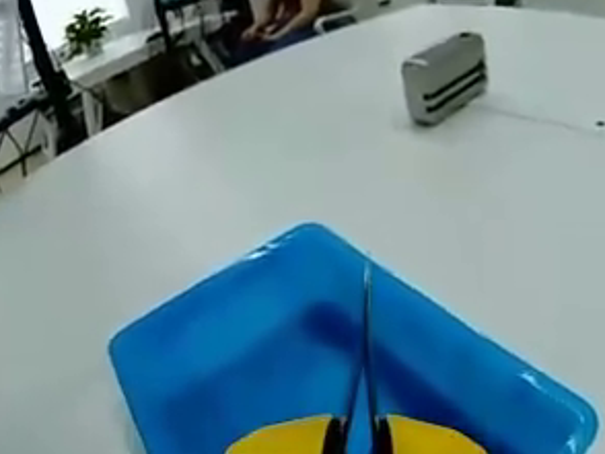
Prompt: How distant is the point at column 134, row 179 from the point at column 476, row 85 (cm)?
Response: 39.2 cm

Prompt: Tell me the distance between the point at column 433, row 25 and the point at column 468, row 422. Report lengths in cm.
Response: Best guess: 81.2 cm.

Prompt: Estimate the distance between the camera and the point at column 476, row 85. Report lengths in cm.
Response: Roughly 41.5 cm from the viewpoint.

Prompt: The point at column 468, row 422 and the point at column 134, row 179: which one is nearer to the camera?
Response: Looks like the point at column 468, row 422.

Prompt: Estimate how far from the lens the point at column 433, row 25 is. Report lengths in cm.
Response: About 77.7 cm.

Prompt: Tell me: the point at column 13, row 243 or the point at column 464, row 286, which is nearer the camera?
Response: Going with the point at column 464, row 286.

